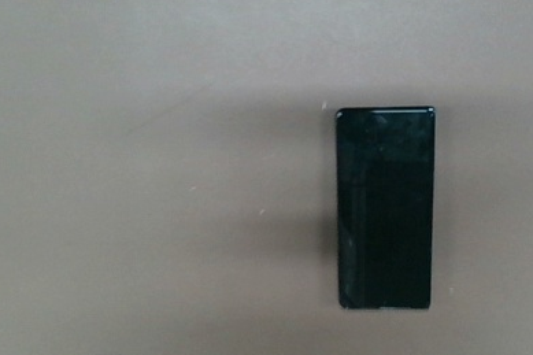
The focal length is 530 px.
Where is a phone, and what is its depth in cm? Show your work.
Position in the image: (385, 207)
Edges: (385, 108), (385, 307)
Apparent size = 307 - 108 = 199 px
Physical size ~ 15.3 cm
Depth = focal length * physical size / apparent size = 530 * 15.3 / 199 = 40.7 cm
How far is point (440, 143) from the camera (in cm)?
38.8
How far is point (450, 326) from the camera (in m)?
0.423
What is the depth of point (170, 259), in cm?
41.1
